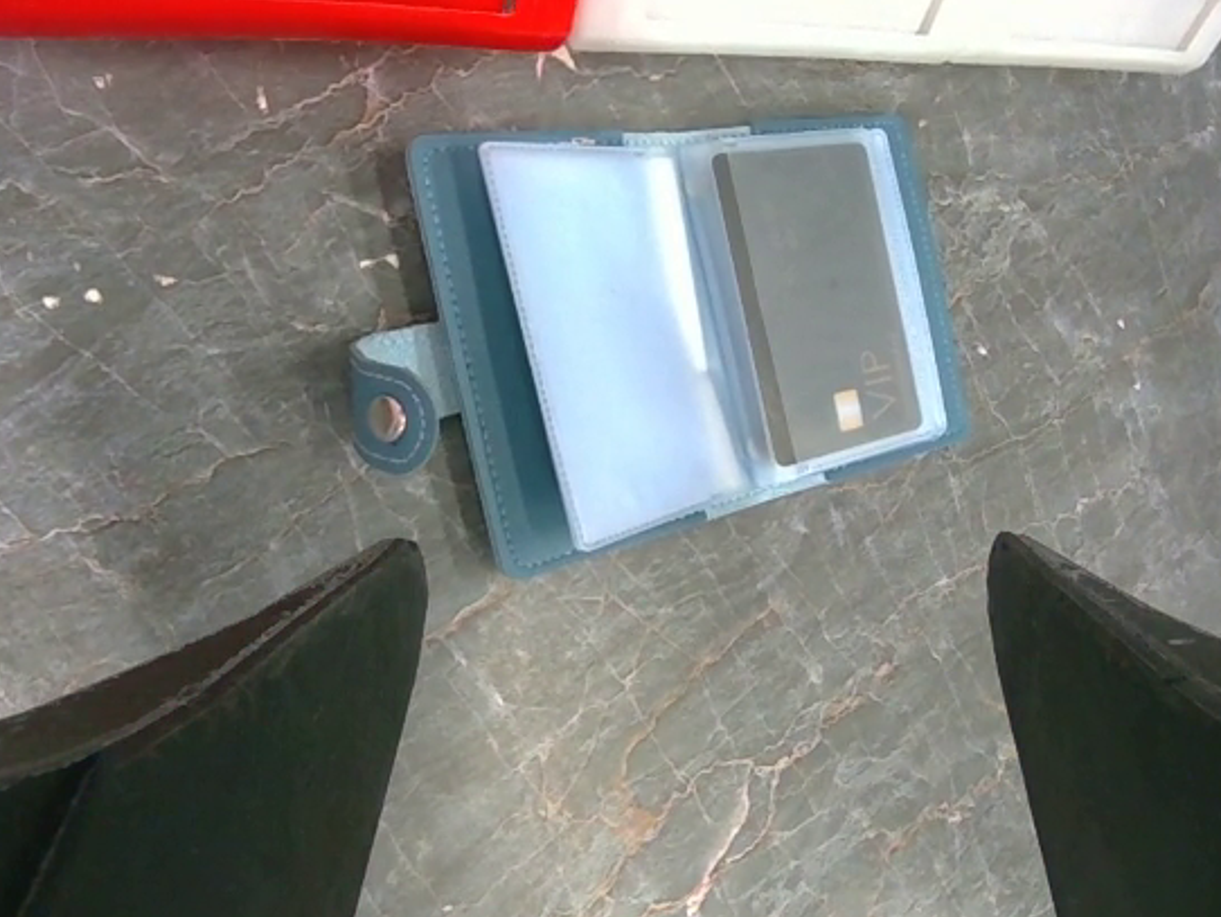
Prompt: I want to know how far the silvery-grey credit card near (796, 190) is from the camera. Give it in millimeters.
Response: 270 millimeters

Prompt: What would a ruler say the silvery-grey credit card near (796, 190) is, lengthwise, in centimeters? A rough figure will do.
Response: 8 centimeters

